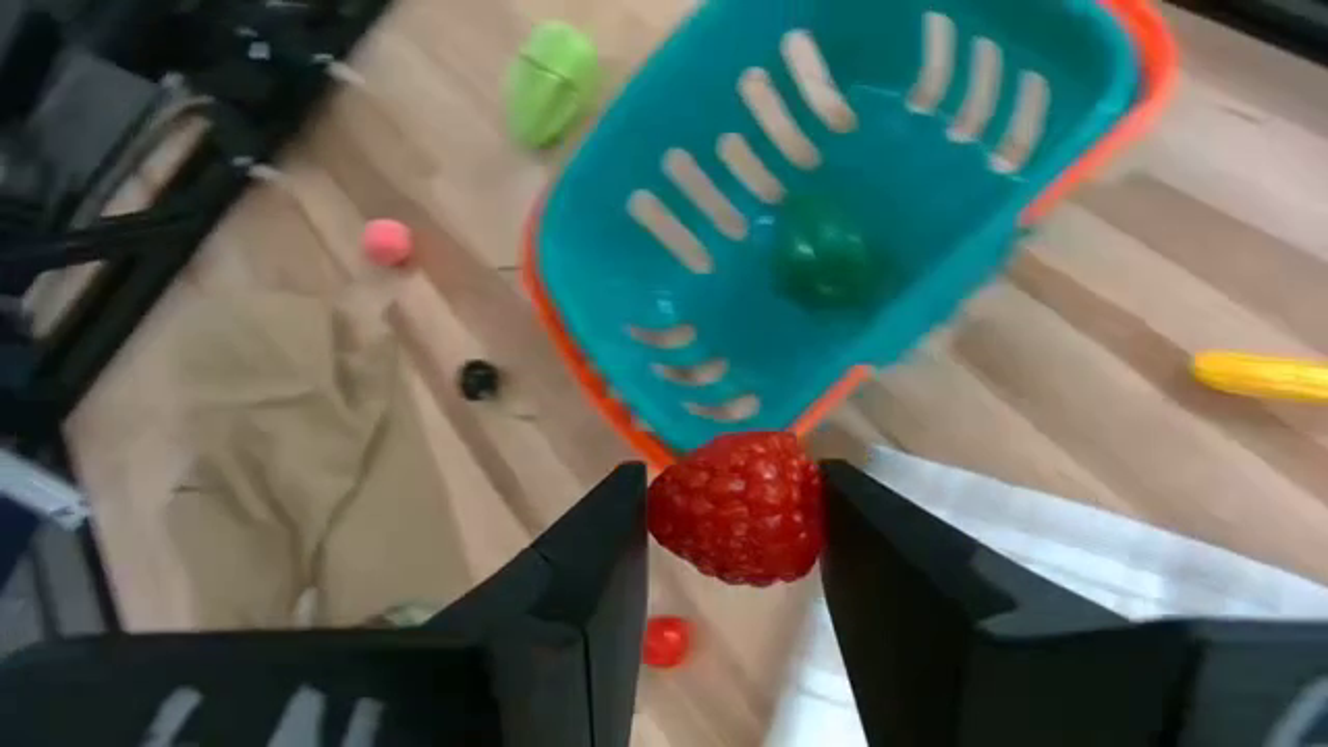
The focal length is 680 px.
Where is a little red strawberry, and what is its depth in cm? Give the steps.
Location: (735, 499)
Edge pixels: (731, 434), (737, 581)
Span in pixels = sqrt((737 - 731)**2 + (581 - 434)**2) = 147 px
True span ~ 2.2 cm
Distance from the camera = focal length * true span / span in pixels = 680 * 2.2 / 147 = 10.2 cm
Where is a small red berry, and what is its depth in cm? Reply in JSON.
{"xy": [667, 629], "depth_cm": 31.7}
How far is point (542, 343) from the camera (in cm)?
40.6
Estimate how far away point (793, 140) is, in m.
0.354
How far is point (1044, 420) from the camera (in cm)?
28.8
